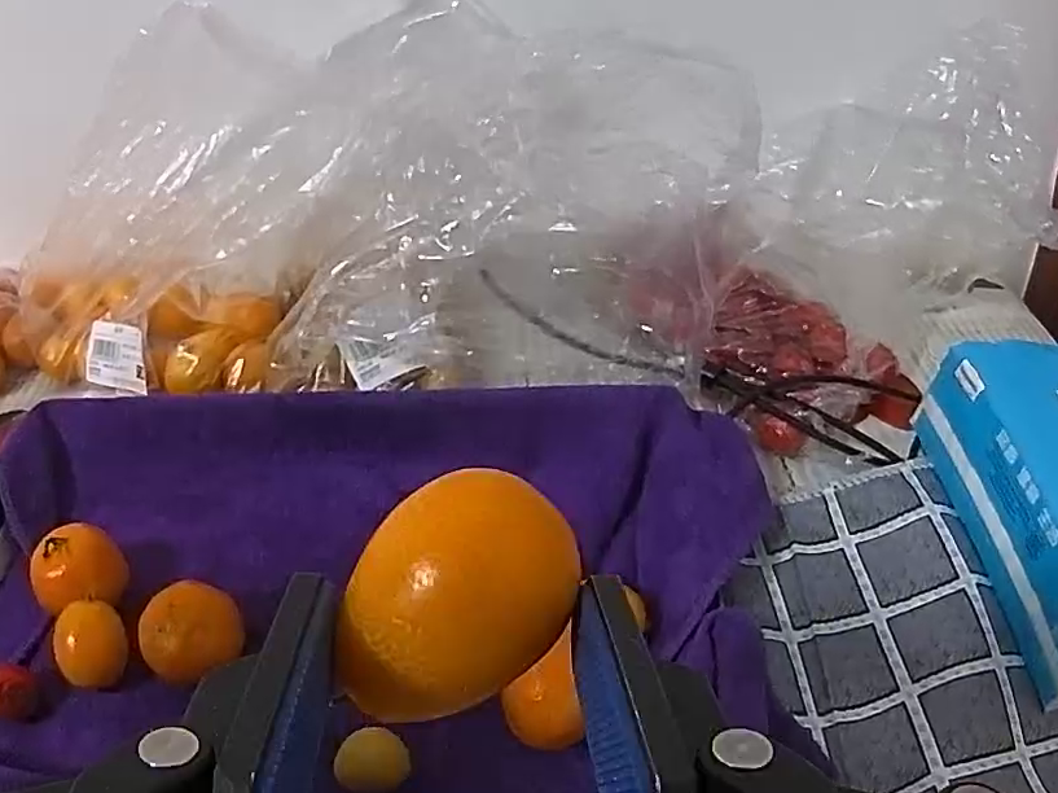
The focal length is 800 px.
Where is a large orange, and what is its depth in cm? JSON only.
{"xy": [455, 592], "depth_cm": 10.5}
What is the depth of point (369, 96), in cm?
38.3
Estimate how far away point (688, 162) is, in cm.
29.1
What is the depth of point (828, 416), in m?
0.354
